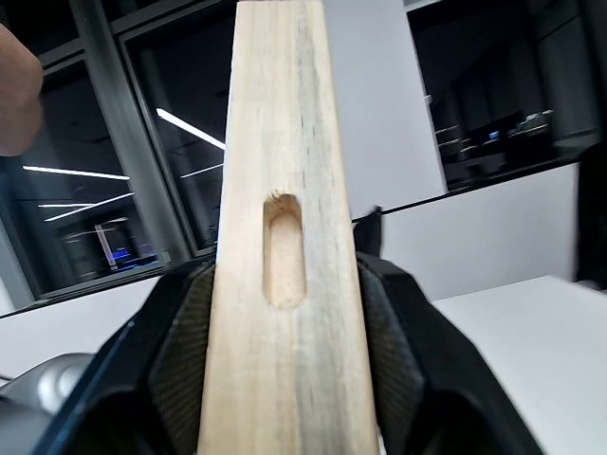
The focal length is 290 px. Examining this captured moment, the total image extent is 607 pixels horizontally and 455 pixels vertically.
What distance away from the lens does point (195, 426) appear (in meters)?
0.07

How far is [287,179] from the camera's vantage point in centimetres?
8.9

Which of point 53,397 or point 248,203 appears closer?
point 248,203

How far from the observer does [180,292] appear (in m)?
0.07

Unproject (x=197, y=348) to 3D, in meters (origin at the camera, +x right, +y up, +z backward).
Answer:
(-0.023, -0.025, -0.069)

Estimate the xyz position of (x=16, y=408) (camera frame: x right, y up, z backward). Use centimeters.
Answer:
(-20.1, -11.9, -20.2)

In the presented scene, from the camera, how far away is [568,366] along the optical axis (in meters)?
0.47

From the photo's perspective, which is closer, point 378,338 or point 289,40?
point 378,338

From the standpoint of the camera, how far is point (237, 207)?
8.8 centimetres

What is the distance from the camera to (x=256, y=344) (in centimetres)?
7.1

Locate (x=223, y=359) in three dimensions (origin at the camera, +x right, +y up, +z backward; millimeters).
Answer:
(-18, -28, -71)

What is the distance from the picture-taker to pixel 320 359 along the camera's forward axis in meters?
0.07

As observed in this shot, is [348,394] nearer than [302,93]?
Yes

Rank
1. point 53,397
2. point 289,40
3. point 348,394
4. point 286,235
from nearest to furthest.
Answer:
point 348,394 → point 286,235 → point 289,40 → point 53,397

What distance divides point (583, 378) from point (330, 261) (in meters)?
0.60

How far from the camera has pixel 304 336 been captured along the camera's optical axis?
0.07m

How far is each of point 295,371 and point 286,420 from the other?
10 millimetres

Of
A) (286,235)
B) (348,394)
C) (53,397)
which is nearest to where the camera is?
(348,394)

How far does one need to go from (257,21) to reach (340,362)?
0.13m

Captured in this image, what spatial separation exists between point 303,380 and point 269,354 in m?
0.01

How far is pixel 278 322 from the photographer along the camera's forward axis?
73mm

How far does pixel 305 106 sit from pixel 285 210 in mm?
40
